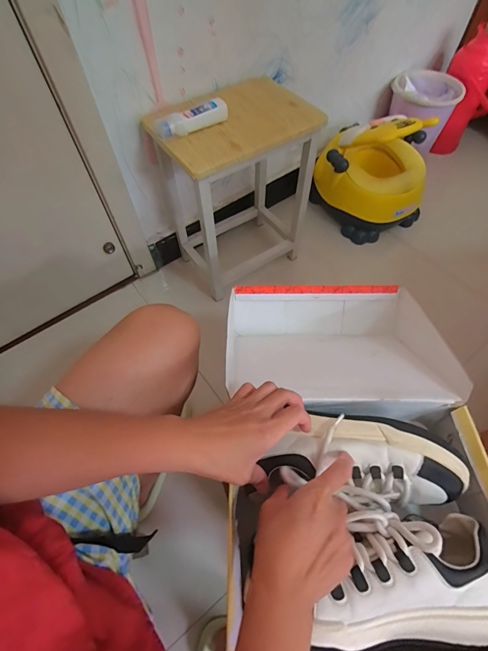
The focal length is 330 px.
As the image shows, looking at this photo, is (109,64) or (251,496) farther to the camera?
(109,64)

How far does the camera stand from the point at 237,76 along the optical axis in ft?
2.587

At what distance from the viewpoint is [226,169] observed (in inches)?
26.04

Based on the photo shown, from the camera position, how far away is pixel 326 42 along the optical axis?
0.889 meters

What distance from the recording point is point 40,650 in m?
0.230

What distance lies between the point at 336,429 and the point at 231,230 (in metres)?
0.875

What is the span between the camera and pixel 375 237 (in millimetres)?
1117

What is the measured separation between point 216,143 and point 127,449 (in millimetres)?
682

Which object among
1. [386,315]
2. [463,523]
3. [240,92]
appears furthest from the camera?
[240,92]

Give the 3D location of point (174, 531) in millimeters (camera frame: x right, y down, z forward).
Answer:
(-151, 448, 724)

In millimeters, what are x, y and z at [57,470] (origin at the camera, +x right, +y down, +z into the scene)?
(-160, 124, 285)

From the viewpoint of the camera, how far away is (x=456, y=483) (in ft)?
1.178

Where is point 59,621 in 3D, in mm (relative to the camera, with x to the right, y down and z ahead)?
(-136, 218, 246)

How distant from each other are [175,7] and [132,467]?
30.65 inches

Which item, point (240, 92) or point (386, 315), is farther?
point (240, 92)

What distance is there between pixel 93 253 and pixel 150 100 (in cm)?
39.9

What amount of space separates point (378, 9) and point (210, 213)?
79.3 centimetres

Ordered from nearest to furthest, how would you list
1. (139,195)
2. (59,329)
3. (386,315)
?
(386,315)
(139,195)
(59,329)

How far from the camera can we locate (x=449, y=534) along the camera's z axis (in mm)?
359

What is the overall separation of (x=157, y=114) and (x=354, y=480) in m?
0.805

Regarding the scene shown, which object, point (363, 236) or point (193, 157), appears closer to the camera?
point (193, 157)

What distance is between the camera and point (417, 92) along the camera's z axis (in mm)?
1108

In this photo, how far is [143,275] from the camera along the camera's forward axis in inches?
42.12
